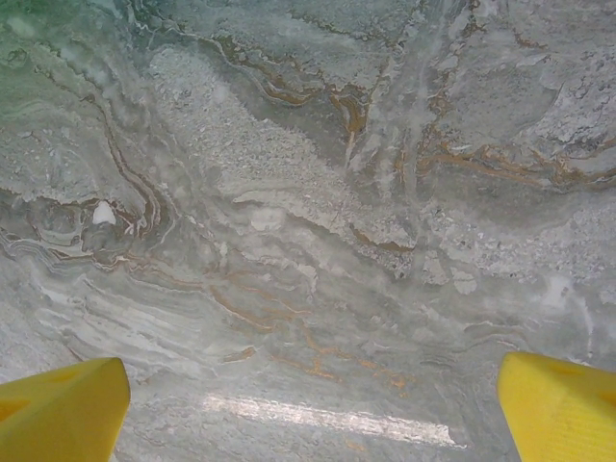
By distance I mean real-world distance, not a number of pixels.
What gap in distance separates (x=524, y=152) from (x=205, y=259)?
206 millimetres

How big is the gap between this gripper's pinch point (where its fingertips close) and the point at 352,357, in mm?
143

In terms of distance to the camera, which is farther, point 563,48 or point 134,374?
point 134,374

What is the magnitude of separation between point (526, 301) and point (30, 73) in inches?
15.70

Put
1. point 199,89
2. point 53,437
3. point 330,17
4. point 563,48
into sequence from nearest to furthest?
point 53,437
point 563,48
point 330,17
point 199,89

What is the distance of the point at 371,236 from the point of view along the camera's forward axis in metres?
0.23

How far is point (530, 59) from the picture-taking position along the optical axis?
20.3 centimetres

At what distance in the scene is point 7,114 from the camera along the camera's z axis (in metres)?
0.31

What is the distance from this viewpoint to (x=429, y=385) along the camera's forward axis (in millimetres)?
215

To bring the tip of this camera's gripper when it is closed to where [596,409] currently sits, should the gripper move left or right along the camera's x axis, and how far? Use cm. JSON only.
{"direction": "right", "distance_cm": 4.9}

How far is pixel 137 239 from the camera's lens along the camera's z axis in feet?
0.90

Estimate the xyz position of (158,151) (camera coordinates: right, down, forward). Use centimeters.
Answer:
(-10.9, -5.7, 26.9)

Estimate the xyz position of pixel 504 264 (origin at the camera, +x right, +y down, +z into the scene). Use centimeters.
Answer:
(10.7, 1.8, 20.5)

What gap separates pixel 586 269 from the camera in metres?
0.19

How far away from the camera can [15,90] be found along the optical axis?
1.015ft

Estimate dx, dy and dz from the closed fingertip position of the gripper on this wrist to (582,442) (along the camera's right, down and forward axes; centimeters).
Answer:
(4.8, 0.3, -2.6)

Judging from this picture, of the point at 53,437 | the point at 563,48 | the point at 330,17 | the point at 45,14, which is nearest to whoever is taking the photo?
the point at 53,437

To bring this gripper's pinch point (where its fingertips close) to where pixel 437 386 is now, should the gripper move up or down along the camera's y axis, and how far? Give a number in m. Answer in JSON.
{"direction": "down", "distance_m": 0.054}

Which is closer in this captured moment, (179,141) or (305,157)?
(305,157)

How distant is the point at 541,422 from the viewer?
7.9cm

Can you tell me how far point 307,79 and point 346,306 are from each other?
0.476 feet

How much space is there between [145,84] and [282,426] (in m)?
0.26

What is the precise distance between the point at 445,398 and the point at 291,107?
0.653ft

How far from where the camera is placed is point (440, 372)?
0.702 ft

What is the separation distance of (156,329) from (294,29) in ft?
0.74

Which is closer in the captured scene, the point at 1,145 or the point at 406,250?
the point at 406,250

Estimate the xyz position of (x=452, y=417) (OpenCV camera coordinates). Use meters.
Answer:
(0.081, 0.106, 0.212)
